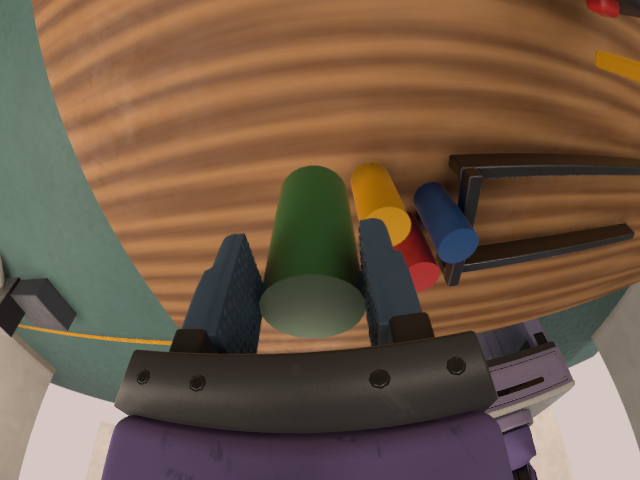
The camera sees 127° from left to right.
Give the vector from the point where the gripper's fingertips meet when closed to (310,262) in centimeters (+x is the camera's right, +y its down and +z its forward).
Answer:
(0.2, 0.0, -1.4)

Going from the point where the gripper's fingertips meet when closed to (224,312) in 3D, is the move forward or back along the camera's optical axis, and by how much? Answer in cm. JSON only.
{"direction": "back", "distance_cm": 4.2}

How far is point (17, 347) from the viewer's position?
2361 millimetres

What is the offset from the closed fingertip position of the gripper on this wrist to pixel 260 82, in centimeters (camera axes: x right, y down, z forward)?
(-5.7, -17.4, 13.7)

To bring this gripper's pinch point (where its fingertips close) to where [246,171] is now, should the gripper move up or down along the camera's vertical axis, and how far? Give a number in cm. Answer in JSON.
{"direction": "up", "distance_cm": 9.1}

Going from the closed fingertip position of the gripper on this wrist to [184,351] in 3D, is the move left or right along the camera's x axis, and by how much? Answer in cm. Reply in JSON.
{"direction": "left", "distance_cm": 3.4}

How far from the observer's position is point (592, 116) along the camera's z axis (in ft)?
0.86

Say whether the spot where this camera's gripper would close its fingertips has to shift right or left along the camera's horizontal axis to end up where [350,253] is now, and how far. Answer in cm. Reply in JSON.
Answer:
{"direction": "right", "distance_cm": 2.0}

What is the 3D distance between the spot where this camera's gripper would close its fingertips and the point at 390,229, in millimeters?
154

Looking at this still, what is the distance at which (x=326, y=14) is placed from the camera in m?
0.22

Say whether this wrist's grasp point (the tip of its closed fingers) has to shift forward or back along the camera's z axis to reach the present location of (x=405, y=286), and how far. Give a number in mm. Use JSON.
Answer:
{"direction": "back", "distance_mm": 46}

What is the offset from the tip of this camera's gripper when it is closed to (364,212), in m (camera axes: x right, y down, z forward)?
(0.047, -0.034, 0.134)

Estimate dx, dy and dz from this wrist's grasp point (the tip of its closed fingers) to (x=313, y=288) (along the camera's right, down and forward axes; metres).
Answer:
(0.003, 0.011, -0.014)

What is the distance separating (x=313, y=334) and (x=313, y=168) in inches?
4.13

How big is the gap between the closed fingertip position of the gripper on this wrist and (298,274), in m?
0.02

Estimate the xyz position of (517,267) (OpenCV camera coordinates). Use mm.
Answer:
(365, 51, 447)

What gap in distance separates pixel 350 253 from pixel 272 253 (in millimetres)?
36

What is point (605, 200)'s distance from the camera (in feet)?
1.15

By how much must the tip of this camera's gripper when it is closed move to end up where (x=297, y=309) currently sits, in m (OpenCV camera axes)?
(-0.004, 0.022, -0.005)

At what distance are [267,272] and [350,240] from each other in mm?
44
